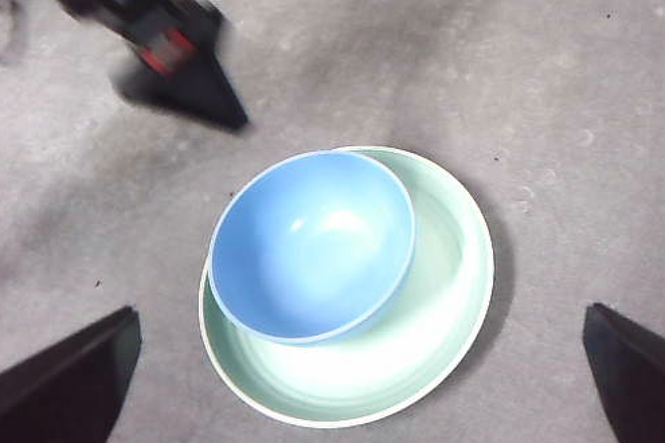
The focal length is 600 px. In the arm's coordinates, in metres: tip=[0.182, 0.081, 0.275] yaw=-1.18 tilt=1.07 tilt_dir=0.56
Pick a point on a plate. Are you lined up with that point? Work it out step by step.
Plate: pixel (445, 289)
Where the gripper would land if lowered straight down: below the image
Gap right in the image ≈ -0.016 m
Gap up in the image ≈ 0.139 m
Image right, in the arm's axes = (cos(yaw), sin(yaw)) = (cos(-1.18), sin(-1.18)) = (0.381, -0.925)
Image up, in the arm's axes = (-sin(yaw), cos(yaw)) = (0.925, 0.381)
Move = gap right · image right + gap up · image up = -0.016 · (0.381, -0.925) + 0.139 · (0.925, 0.381) = (0.122, 0.068) m
Target = tip + move = (0.182, 0.081) + (0.122, 0.068) = (0.304, 0.149) m
Distance to move = √(0.122² + 0.068²) = 0.140 m
Lined up (within 0.02 m)? 0.140 ≥ 0.02, so no
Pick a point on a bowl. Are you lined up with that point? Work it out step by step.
Bowl: pixel (312, 246)
Where the gripper would land if lowered straight down: below the image
Gap right in the image ≈ -0.110 m
Gap up in the image ≈ 0.183 m
Image right, in the arm's axes = (cos(yaw), sin(yaw)) = (cos(-1.18), sin(-1.18)) = (0.381, -0.925)
Image up, in the arm's axes = (-sin(yaw), cos(yaw)) = (0.925, 0.381)
Move = gap right · image right + gap up · image up = -0.110 · (0.381, -0.925) + 0.183 · (0.925, 0.381) = (0.127, 0.171) m
Target = tip + move = (0.182, 0.081) + (0.127, 0.171) = (0.309, 0.252) m
Distance to move = √(0.127² + 0.171²) = 0.213 m
Lined up (within 0.02 m)? 0.213 ≥ 0.02, so no
